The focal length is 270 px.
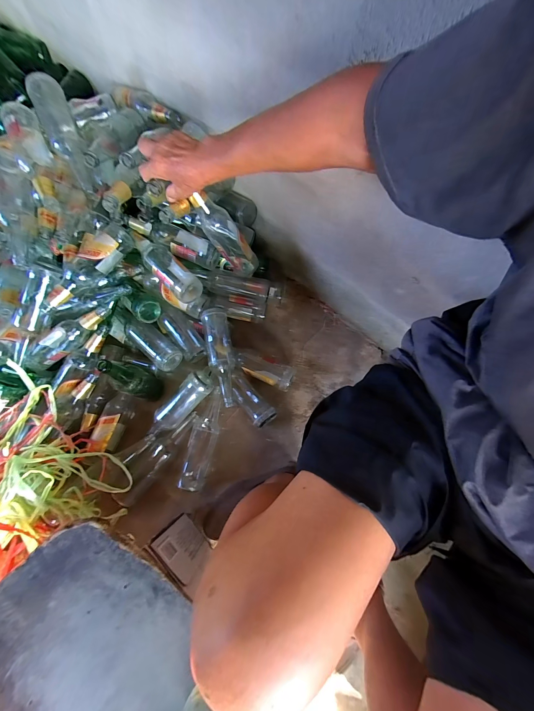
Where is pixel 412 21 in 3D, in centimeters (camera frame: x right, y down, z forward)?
(15.9, -36.6, 29.6)

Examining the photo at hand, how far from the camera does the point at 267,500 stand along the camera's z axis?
0.351 m

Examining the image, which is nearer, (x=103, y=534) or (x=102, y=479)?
(x=103, y=534)

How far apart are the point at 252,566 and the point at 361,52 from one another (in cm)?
58.7

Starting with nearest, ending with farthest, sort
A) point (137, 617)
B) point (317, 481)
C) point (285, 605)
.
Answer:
point (285, 605) → point (317, 481) → point (137, 617)

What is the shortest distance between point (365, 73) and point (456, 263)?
0.328 meters

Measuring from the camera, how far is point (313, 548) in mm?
224

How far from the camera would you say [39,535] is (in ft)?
1.882

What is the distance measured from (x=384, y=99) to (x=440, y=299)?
405 millimetres

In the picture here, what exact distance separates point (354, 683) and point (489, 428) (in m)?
0.723

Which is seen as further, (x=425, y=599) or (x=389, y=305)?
(x=389, y=305)

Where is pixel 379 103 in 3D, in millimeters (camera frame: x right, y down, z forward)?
(101, -227, 244)

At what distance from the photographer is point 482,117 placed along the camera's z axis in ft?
0.628

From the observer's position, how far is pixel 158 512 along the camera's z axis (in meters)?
0.736

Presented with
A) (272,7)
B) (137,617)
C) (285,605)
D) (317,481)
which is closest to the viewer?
(285,605)

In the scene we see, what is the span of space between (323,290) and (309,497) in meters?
0.657

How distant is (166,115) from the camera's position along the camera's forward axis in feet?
2.169

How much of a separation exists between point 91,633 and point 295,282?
0.900 m

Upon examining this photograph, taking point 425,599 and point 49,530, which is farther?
point 49,530

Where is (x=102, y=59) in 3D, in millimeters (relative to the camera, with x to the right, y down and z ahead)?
(-463, -830, 759)

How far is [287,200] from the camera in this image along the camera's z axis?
2.095 ft

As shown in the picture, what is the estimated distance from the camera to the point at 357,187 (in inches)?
18.75

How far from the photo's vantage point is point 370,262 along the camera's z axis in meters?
0.607
